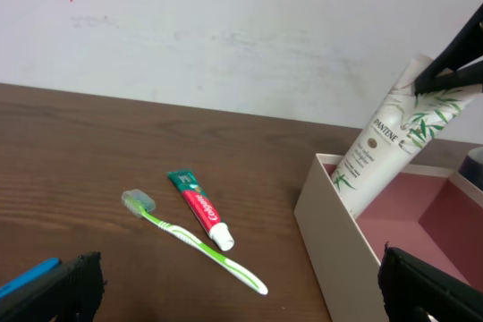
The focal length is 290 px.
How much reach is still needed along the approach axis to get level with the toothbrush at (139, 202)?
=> Around 0.201 meters forward.
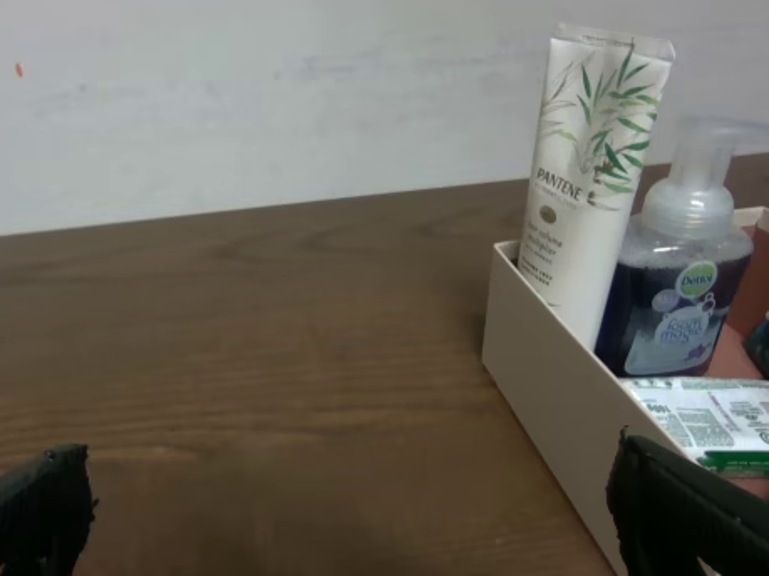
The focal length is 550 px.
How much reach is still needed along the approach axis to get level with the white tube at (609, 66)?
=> Around 0.180 meters forward.
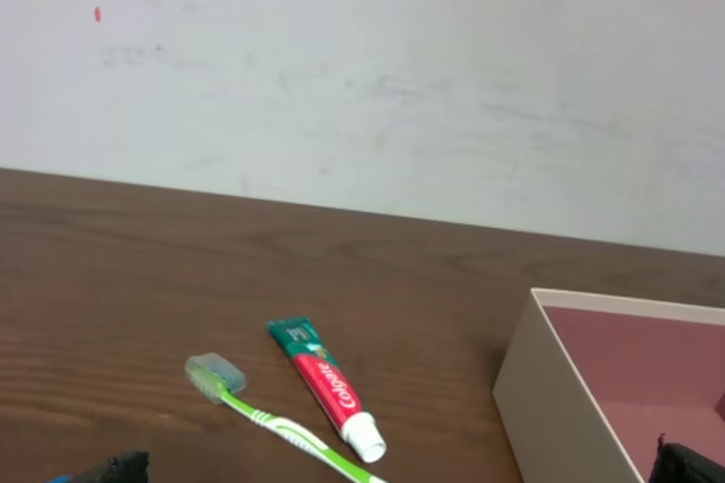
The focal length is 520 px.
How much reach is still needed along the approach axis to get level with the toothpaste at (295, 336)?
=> Around 0.253 meters forward.
